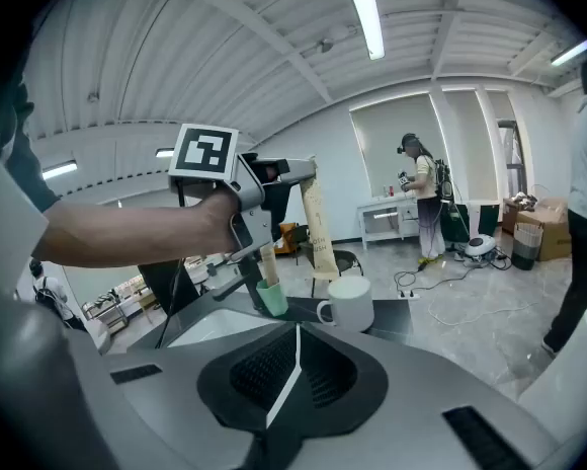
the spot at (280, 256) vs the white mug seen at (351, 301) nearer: The white mug seen at (351, 301).
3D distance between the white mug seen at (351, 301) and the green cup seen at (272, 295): 0.20 m.
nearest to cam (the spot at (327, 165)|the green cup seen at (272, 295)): The green cup seen at (272, 295).
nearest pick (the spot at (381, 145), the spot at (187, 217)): The spot at (187, 217).
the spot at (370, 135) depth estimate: 2.36 m.
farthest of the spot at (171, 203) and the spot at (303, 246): The spot at (171, 203).
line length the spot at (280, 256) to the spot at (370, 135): 3.04 m.
